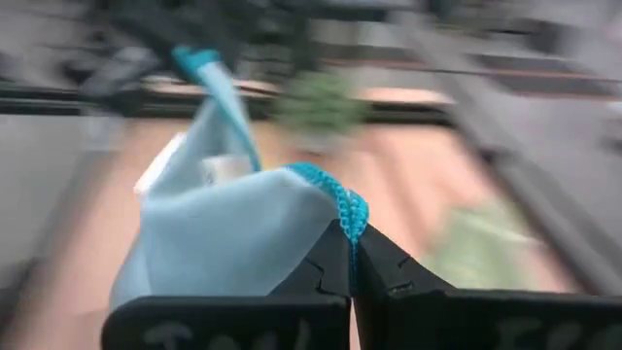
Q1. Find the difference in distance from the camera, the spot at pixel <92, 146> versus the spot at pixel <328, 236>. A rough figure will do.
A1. 0.48 m

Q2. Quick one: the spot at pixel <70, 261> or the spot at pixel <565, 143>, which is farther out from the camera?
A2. the spot at pixel <565, 143>

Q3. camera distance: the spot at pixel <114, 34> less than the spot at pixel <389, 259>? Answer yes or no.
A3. no

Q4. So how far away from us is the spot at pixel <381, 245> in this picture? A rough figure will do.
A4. 0.08 m

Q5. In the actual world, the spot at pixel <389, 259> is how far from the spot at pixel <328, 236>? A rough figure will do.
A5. 0.02 m

